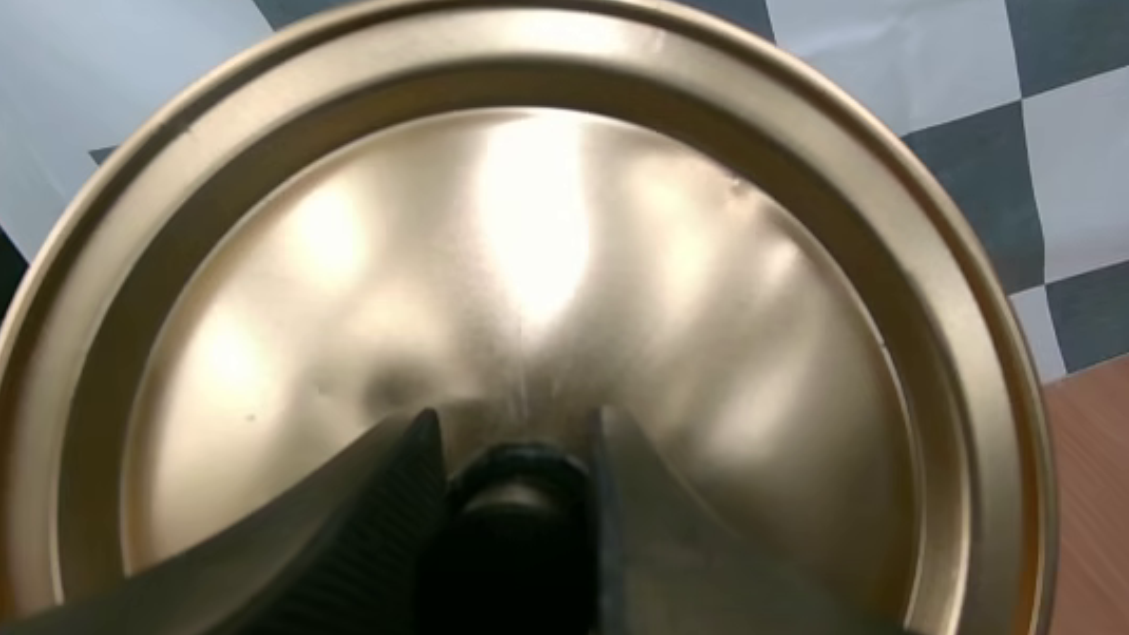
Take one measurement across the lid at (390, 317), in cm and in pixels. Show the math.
Actual size ≈ 17.3 cm
Endpoints: (26, 281), (1034, 382)
Size in the image = √((1034 - 26)² + (382 - 281)²) = 1013 px
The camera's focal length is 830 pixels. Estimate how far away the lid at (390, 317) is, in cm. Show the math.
Depth = focal length × actual size / size in the image = 830 × 17.3 / 1013 = 14.2 cm
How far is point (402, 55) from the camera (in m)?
0.147
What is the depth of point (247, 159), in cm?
14.5
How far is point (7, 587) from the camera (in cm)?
13.6
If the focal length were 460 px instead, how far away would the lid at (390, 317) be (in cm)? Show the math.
Depth = focal length × actual size / size in the image = 460 × 17.3 / 1013 = 7.9 cm
